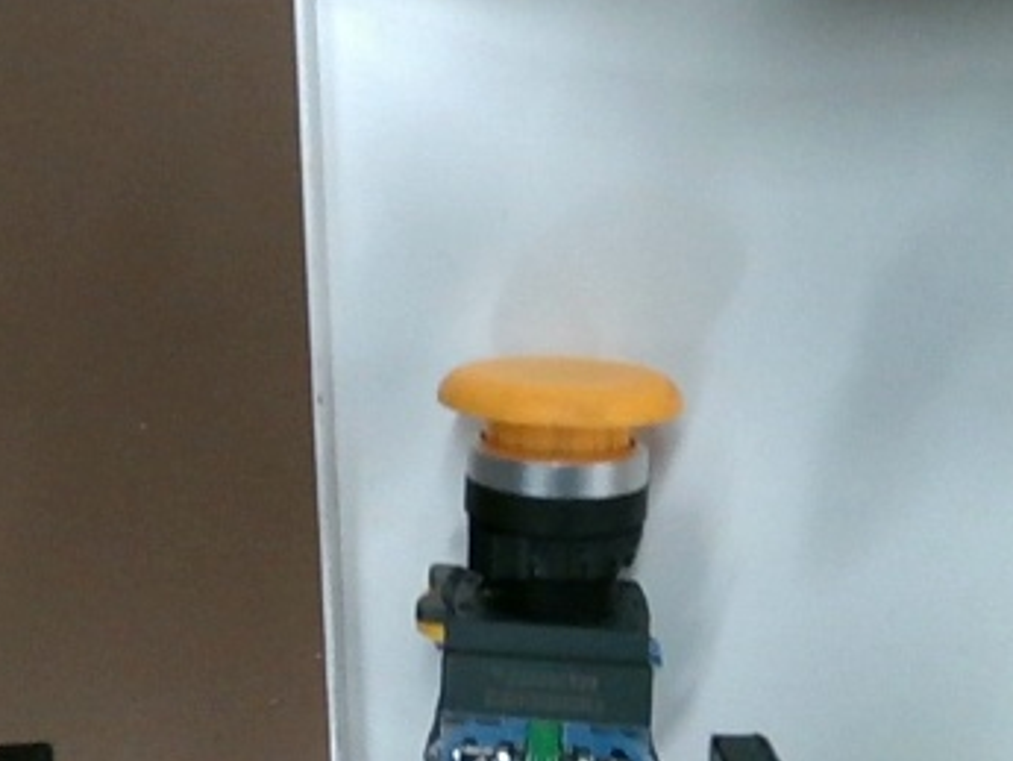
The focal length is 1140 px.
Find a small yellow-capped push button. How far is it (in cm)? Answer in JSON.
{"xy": [547, 404], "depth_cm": 18.6}
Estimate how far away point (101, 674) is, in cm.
44.2
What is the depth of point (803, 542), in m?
0.215
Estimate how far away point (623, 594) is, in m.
0.199
